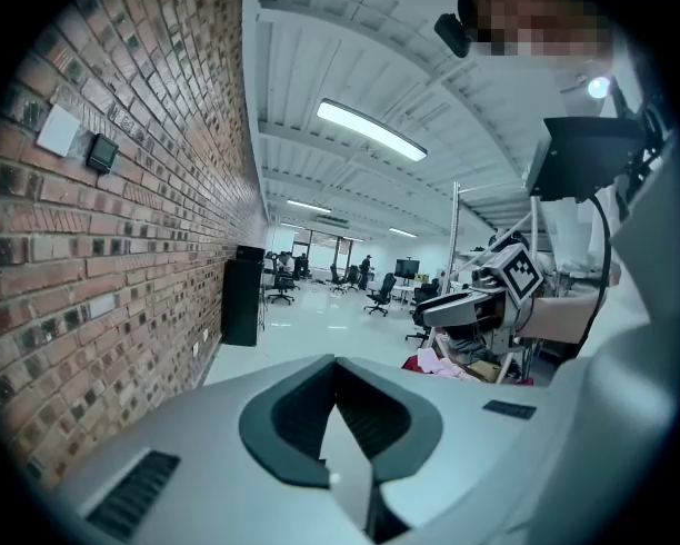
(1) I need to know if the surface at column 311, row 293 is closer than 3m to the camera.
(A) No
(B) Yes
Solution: A
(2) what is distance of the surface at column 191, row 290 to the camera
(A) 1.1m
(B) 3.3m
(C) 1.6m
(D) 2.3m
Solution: A
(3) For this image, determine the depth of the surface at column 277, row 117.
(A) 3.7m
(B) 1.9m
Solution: B
